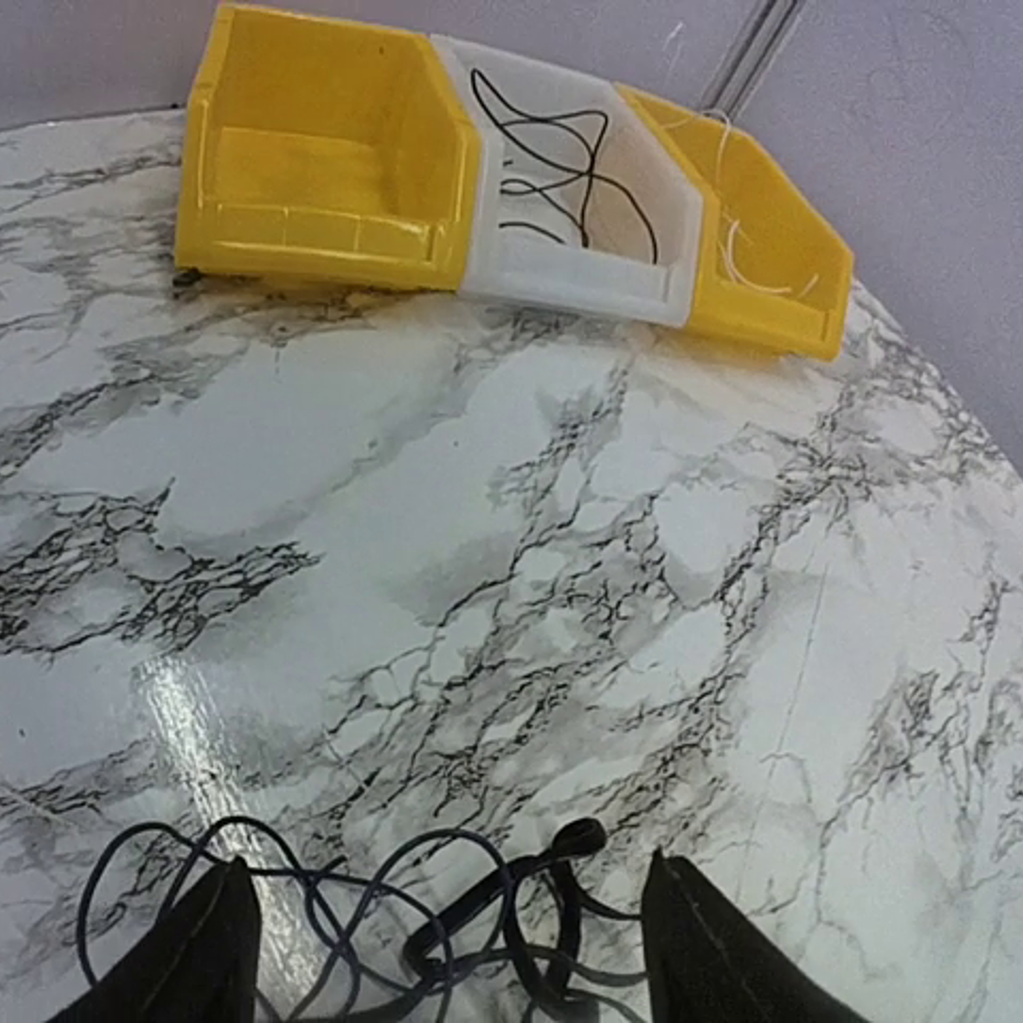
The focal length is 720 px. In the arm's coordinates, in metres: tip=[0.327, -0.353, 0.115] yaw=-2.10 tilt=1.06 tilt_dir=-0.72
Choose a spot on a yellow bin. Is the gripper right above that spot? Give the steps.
Yellow bin: at (333, 143)
Where the gripper would land: (331, 924)
Offset right in the image ≈ -0.036 m
Offset up in the image ≈ 0.392 m
Image right, in the arm's axes = (cos(yaw), sin(yaw)) = (cos(-2.10), sin(-2.10)) = (-0.505, -0.863)
Image up, in the arm's axes = (-sin(yaw), cos(yaw)) = (0.863, -0.505)
Move = offset right × image right + offset up × image up = -0.036 × (-0.505, -0.863) + 0.392 × (0.863, -0.505) = (0.356, -0.167) m
New position = tip + move = (0.327, -0.353) + (0.356, -0.167) = (0.683, -0.520) m
Length of the move = √(0.356² + (-0.167)²) = 0.393 m
Lined up (within 0.02 m)? 0.393 ≥ 0.02, so no
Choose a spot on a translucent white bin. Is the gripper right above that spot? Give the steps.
Translucent white bin: at (518, 265)
Where the gripper would land: (331, 924)
Offset right in the image ≈ 0.055 m
Offset up in the image ≈ 0.252 m
Image right, in the arm's axes = (cos(yaw), sin(yaw)) = (cos(-2.10), sin(-2.10)) = (-0.505, -0.863)
Image up, in the arm's axes = (-sin(yaw), cos(yaw)) = (0.863, -0.505)
Move = offset right × image right + offset up × image up = 0.055 × (-0.505, -0.863) + 0.252 × (0.863, -0.505) = (0.190, -0.175) m
New position = tip + move = (0.327, -0.353) + (0.190, -0.175) = (0.517, -0.528) m
Length of the move = √(0.190² + (-0.175)²) = 0.258 m
Lined up (within 0.02 m)? 0.258 ≥ 0.02, so no
